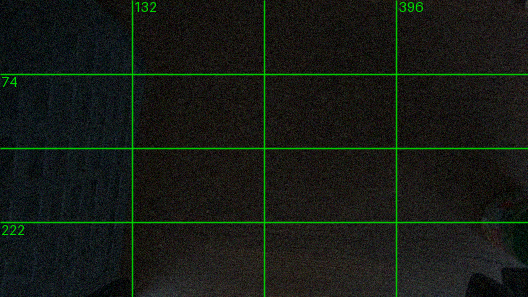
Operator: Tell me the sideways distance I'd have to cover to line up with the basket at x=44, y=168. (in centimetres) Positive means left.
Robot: 17.2
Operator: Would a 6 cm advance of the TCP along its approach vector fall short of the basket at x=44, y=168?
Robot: Yep
